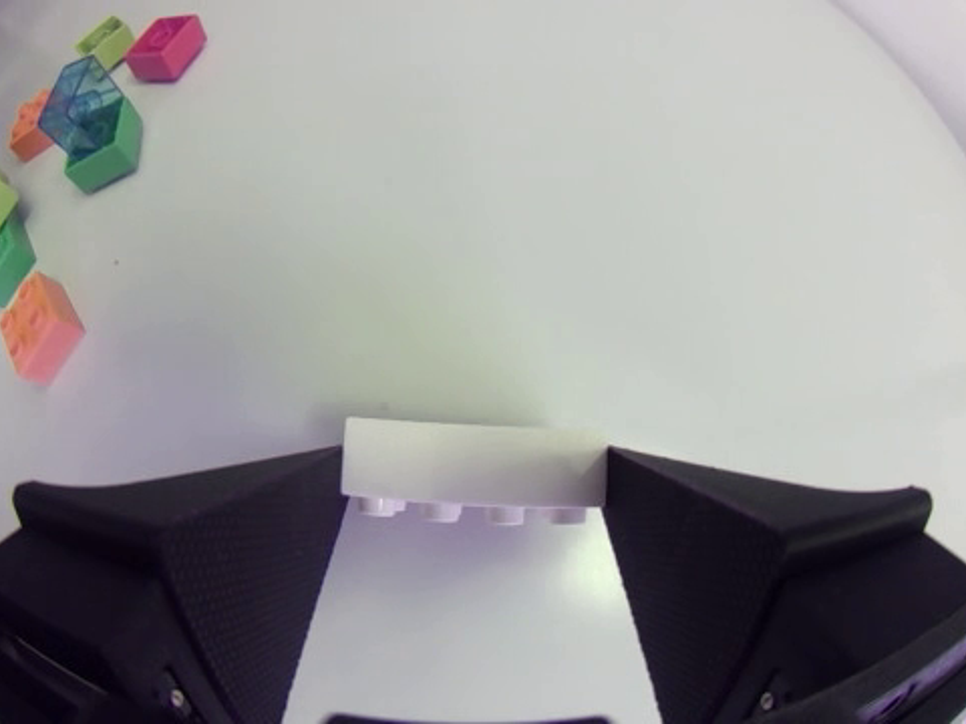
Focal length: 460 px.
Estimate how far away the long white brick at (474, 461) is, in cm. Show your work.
Physical size ≈ 2.0 cm
Endpoints: (472, 507), (476, 425)
Apparent size = sqrt((476 - 472)^2 + (507 - 425)^2) = 82 px
Depth = focal length * physical size / apparent size = 460 * 2.0 / 82 = 11.2 cm
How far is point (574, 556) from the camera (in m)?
0.13
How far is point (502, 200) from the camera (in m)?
0.16
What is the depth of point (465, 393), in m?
0.14
